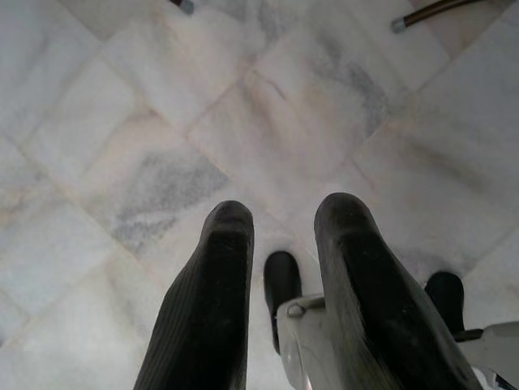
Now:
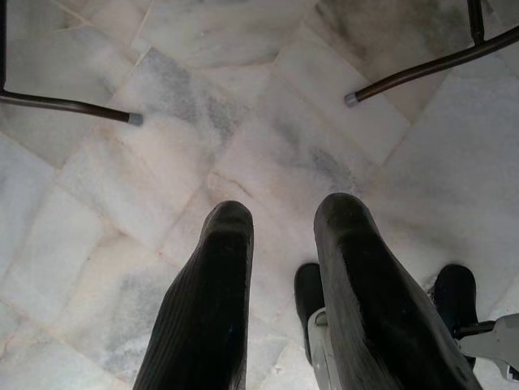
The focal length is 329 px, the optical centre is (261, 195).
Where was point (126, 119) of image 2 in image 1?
[178, 4]
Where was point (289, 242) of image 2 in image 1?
[314, 148]
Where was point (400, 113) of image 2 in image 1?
[442, 47]
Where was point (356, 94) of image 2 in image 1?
[404, 19]
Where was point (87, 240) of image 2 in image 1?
[118, 112]
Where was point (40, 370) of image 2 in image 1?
[51, 226]
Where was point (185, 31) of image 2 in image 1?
out of view
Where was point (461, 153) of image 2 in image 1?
[493, 94]
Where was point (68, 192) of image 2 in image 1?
[108, 65]
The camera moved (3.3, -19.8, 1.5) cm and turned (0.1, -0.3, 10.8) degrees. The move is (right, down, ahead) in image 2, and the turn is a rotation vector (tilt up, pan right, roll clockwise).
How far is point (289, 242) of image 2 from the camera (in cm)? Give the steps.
Same point in image 1: (314, 148)
Lens distortion: small
Without the rotation = (314, 148) rotated by (-0.1, 0.3, -10.8) degrees = (306, 139)
Parallax in y = 139 - 242 = -103 px
Pixels from centre = 139 - 195 = -56 px
Depth = (focal length * move down - pixels from centre * move ahead) / parallax = (329 * (-19.8) - (-56) * 1.5) / (-103) = (-6514.2 - (-84)) / (-103) = -6430.2 / (-103) = 62.4 cm
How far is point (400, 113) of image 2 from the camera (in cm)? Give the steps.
Same point in image 1: (442, 47)
Lens distortion: small
Without the rotation = (442, 47) rotated by (-0.1, 0.3, -10.8) degrees = (413, 16)
Parallax in y = 16 - 113 = -97 px
Pixels from centre = 16 - 195 = -179 px
Depth = (focal length * move down - pixels from centre * move ahead) / parallax = (329 * (-19.8) - (-179) * 1.5) / (-97) = (-6514.2 - (-268.5)) / (-97) = -6245.7 / (-97) = 64.4 cm
